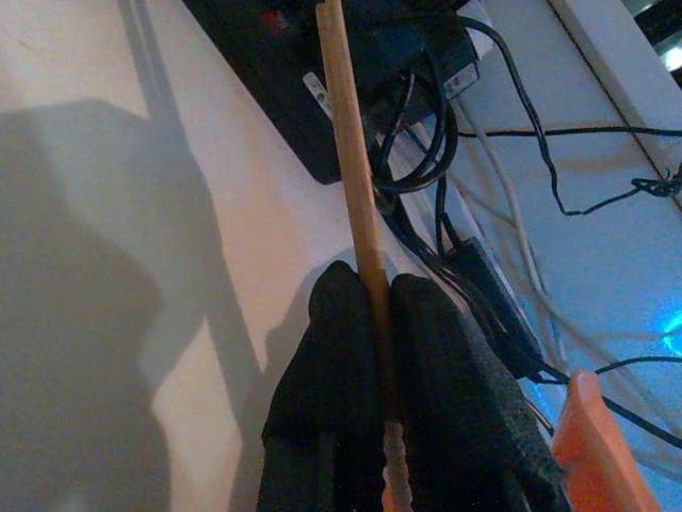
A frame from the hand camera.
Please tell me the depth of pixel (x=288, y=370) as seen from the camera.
Its depth is about 7.1cm.
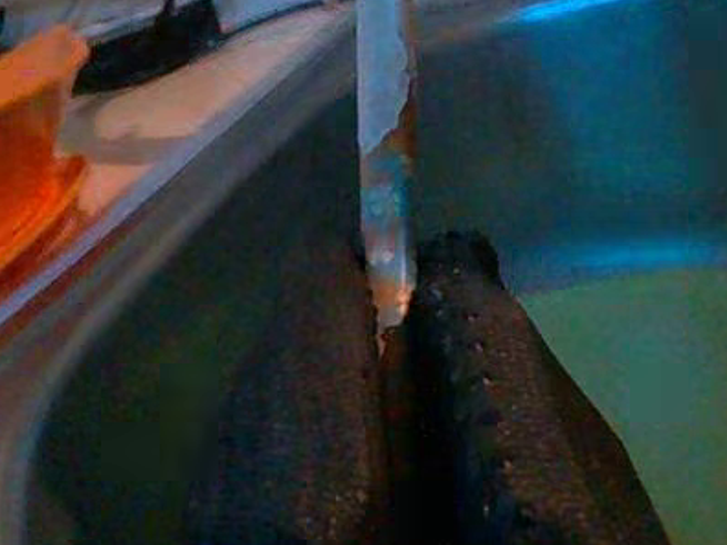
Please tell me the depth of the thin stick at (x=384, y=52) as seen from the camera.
Its depth is about 9.6cm.
